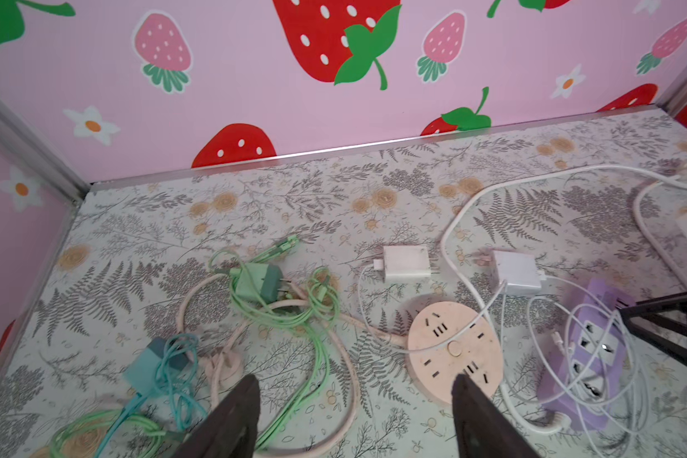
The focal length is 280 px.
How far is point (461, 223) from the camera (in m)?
0.425
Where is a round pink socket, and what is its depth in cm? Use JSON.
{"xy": [453, 347], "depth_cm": 30.3}
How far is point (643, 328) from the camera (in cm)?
28.8
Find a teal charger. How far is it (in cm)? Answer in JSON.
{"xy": [155, 363], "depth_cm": 30.4}
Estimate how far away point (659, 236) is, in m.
0.406
